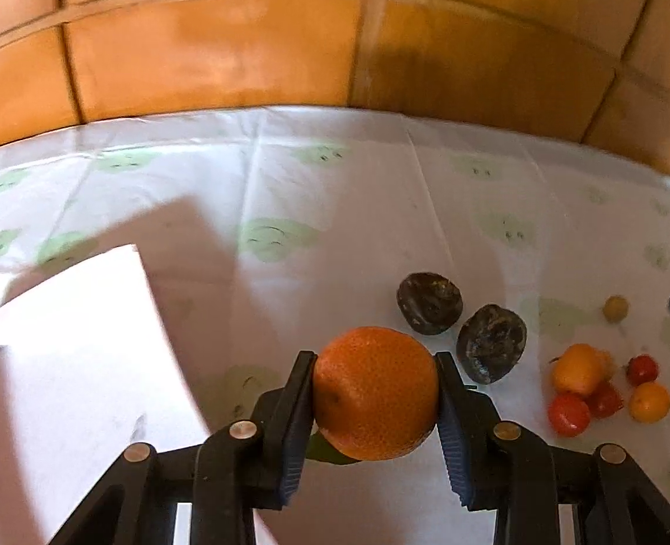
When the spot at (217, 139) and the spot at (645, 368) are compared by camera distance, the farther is the spot at (217, 139).
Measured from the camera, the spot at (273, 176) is 31 cm away.
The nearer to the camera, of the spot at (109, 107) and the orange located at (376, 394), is the orange located at (376, 394).
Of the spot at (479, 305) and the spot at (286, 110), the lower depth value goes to the spot at (479, 305).
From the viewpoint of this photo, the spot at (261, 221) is 28 cm away.
